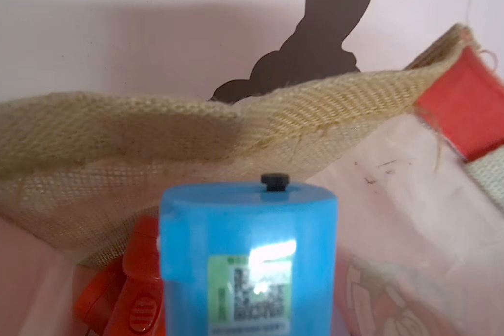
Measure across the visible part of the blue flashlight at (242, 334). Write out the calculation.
Real size ≈ 3.5 cm
Edge pixels: (167, 334), (330, 334)
Apparent size = 330 − 167 = 163 px
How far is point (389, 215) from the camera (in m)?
0.196
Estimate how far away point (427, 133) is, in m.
0.148
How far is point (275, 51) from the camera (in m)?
0.280
